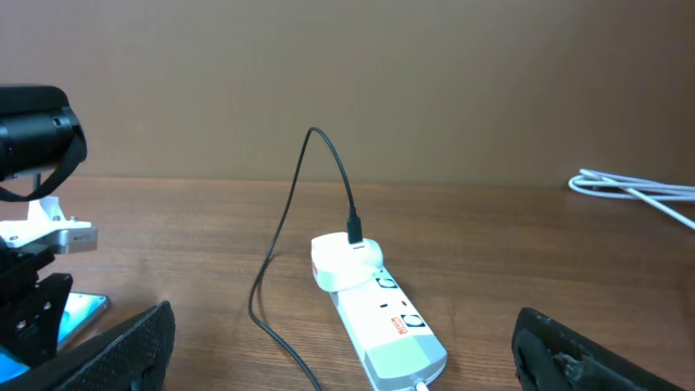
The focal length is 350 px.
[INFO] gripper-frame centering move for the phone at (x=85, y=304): 26.4 centimetres left, then 17.8 centimetres down
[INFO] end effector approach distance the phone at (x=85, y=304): 20.2 centimetres
